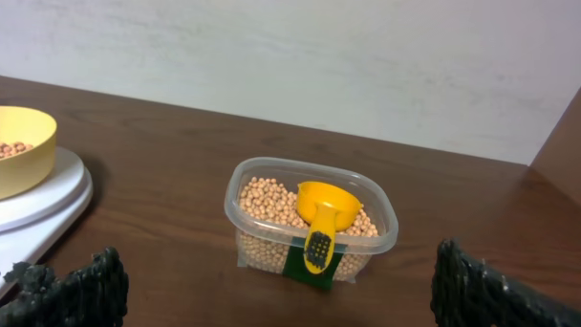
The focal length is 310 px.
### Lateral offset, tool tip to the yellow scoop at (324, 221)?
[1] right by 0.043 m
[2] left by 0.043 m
[1]

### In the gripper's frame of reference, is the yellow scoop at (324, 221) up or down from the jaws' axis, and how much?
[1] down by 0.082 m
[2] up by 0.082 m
[1]

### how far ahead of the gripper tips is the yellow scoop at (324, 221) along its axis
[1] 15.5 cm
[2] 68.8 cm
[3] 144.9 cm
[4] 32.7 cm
[1]

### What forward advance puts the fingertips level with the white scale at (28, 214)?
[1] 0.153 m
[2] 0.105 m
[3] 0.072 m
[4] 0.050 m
[1]

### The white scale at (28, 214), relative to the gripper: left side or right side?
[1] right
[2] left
[2]

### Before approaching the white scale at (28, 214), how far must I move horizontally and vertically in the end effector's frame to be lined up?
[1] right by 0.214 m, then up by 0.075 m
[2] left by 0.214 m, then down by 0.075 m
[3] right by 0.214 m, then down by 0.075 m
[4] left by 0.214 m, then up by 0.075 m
[2]

